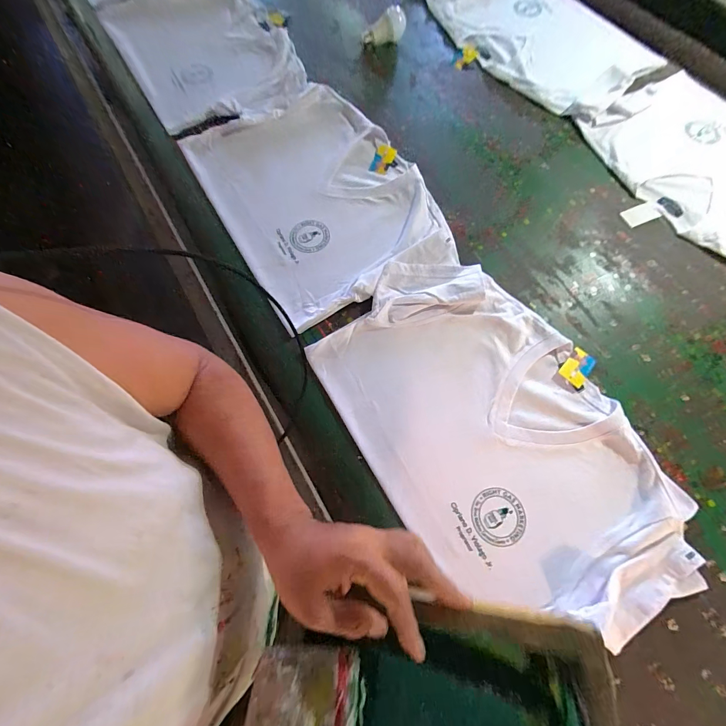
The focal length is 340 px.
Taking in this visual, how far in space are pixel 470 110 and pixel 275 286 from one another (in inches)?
23.07

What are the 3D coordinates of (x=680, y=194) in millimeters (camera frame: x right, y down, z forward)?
(609, -324, 645)

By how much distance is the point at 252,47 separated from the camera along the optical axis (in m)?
0.811

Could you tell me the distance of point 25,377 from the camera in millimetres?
210

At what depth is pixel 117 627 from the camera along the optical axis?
22.8 cm

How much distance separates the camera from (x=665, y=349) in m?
0.550

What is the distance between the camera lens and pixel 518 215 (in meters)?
0.641

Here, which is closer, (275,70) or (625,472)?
(625,472)

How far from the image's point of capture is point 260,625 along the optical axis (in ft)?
1.214

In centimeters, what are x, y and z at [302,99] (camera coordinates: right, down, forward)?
(-12.8, -56.0, 71.5)

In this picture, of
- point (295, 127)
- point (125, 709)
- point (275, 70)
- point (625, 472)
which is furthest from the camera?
point (275, 70)

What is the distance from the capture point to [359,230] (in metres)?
0.635

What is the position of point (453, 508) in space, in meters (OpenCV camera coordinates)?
(0.125, 0.202, 0.468)

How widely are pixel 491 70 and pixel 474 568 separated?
3.297 ft

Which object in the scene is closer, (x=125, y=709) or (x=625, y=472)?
(x=125, y=709)

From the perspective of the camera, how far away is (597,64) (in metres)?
0.903

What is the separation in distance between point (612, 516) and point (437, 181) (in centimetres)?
66.1

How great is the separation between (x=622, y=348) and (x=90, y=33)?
1464mm

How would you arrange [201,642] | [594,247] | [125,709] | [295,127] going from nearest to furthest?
[125,709] → [201,642] → [594,247] → [295,127]

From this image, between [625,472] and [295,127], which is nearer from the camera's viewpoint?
[625,472]

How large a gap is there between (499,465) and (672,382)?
32.0 centimetres

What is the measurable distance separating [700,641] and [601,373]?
0.351m

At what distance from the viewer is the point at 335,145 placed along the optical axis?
0.691 m
